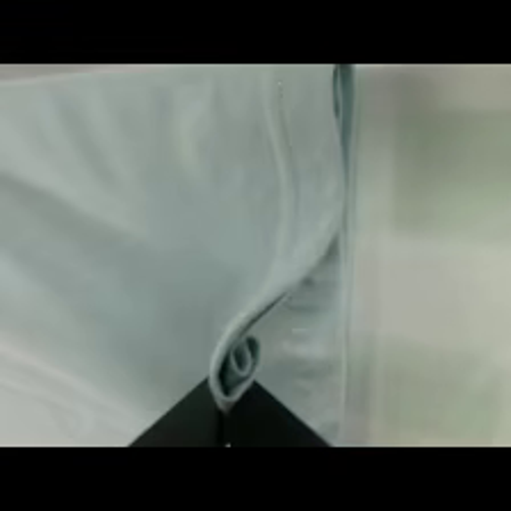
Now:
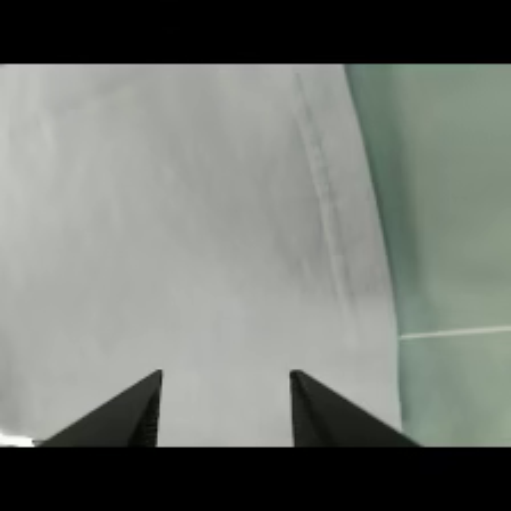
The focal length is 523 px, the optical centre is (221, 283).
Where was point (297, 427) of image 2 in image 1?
on the gripper
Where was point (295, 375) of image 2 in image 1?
on the gripper
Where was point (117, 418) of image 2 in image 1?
on the gripper
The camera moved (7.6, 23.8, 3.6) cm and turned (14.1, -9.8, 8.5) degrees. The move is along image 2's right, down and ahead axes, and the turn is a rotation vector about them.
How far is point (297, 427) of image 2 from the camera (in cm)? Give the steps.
Match in image 1: it moves with the camera, so can't triangulate
Depth by eye ≈ 18.4 cm
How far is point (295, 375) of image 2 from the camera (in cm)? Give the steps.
Match in image 1: it moves with the camera, so can't triangulate
Depth by eye ≈ 19.1 cm
